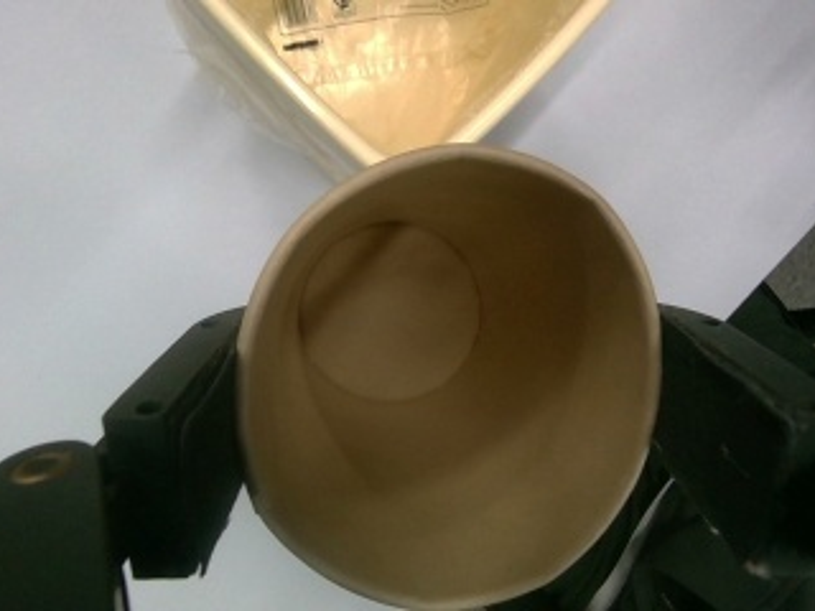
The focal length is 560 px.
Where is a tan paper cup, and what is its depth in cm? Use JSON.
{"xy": [449, 334], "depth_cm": 16.1}
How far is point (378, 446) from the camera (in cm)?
12.7
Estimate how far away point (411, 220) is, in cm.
14.8
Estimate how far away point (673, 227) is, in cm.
40.3
